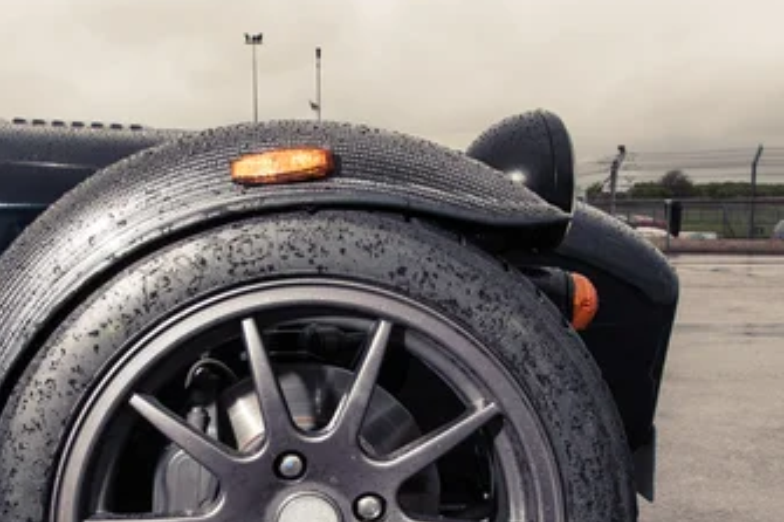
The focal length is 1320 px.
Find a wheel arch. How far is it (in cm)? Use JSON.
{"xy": [155, 221], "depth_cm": 111.7}
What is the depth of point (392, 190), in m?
1.133
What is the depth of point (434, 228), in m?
1.145
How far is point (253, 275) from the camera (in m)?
1.111
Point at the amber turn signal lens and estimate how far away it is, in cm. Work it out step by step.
Position in the image: (284, 165)
Endpoints: (232, 172), (333, 160)
Apparent size = sqrt((333 - 232)^2 + (172 - 160)^2) = 102 px
Real size ≈ 8.6 cm
Depth = focal length * real size / apparent size = 1320 * 8.6 / 102 = 111.3 cm
